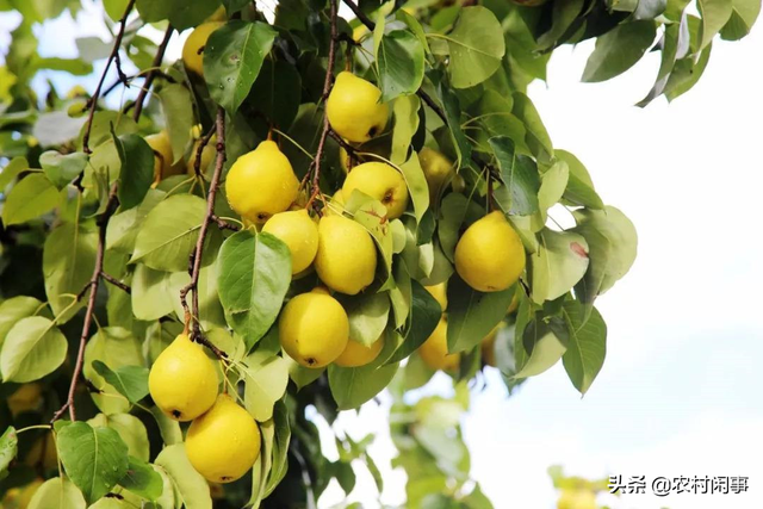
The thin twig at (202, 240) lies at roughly 1128 mm from the camera.
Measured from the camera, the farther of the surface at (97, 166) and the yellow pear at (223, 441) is the surface at (97, 166).
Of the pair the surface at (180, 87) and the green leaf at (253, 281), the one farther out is the surface at (180, 87).
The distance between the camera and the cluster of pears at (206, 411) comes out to 1133 mm.
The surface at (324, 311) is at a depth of 1091 mm.
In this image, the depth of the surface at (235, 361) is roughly 1137 mm.
